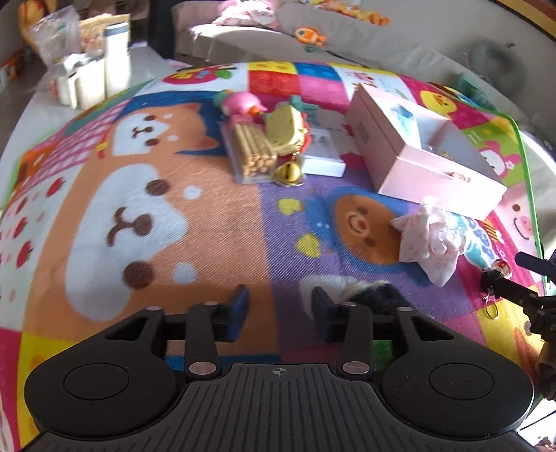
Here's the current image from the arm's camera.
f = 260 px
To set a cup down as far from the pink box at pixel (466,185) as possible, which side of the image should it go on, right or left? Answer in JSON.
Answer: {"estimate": "left"}
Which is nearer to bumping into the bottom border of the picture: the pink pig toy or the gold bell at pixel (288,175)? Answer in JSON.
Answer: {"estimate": "the gold bell"}
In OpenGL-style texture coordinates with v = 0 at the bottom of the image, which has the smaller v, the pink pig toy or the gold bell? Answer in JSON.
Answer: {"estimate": "the gold bell"}
